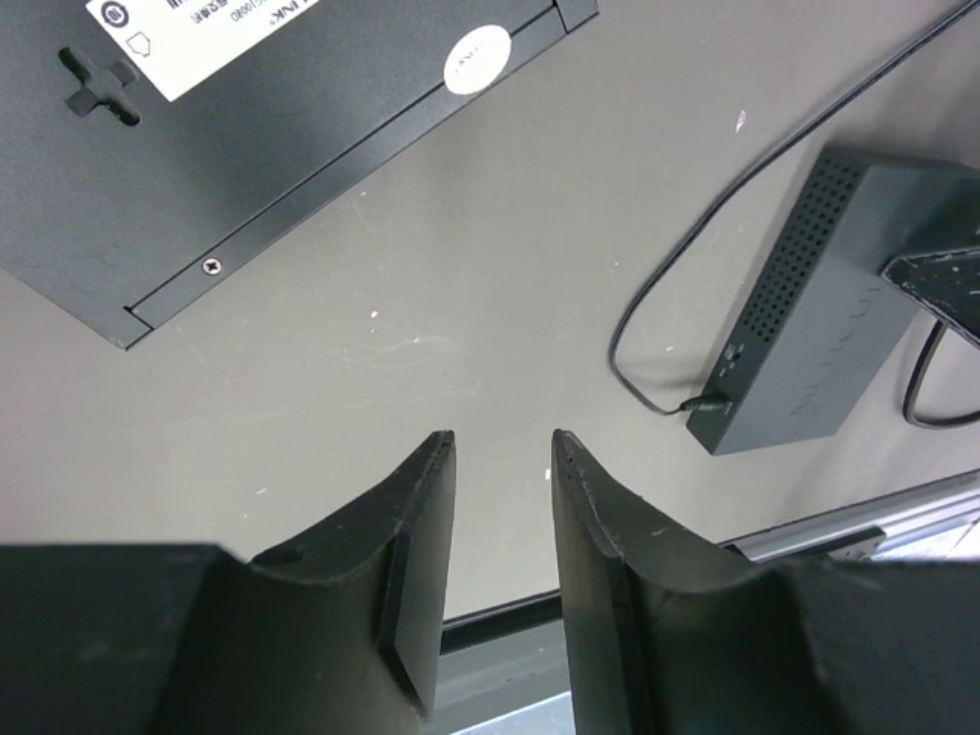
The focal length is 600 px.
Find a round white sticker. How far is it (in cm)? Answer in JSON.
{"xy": [478, 60], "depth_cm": 15.3}
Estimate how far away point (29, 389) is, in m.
0.185
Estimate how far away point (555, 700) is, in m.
0.501
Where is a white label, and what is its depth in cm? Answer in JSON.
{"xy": [178, 42], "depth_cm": 12.8}
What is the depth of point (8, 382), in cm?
18.1
